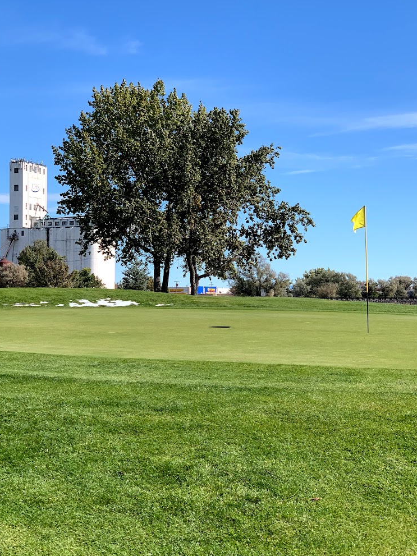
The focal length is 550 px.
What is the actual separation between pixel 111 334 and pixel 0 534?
9625mm

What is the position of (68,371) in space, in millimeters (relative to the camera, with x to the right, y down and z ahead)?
(-1955, 1306, 7715)

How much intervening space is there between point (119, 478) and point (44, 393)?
260 cm

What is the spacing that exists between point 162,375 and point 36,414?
2.14 metres

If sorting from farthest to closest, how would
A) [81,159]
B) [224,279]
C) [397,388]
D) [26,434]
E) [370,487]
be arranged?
[224,279], [81,159], [397,388], [26,434], [370,487]

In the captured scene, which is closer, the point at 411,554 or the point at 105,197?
the point at 411,554

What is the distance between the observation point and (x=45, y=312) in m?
21.5

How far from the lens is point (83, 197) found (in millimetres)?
42495

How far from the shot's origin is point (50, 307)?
2787 centimetres

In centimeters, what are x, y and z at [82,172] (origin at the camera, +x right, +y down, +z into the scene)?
(-926, -777, 4085)

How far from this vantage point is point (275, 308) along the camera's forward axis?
104ft

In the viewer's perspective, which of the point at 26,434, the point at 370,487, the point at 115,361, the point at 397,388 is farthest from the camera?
the point at 115,361

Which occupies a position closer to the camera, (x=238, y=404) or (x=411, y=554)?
(x=411, y=554)

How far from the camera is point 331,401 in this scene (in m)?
6.16

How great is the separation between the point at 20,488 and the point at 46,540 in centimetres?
78

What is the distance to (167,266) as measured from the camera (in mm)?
46752

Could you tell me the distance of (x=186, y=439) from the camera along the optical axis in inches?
194

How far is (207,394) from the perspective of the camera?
6.36 meters

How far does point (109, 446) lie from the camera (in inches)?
188

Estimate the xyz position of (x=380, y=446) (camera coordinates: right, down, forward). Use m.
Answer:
(1.52, 1.49, 4.91)

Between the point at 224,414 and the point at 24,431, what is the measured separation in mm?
1931

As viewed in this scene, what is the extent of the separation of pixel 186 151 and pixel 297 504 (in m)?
39.3

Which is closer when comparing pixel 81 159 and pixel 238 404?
pixel 238 404
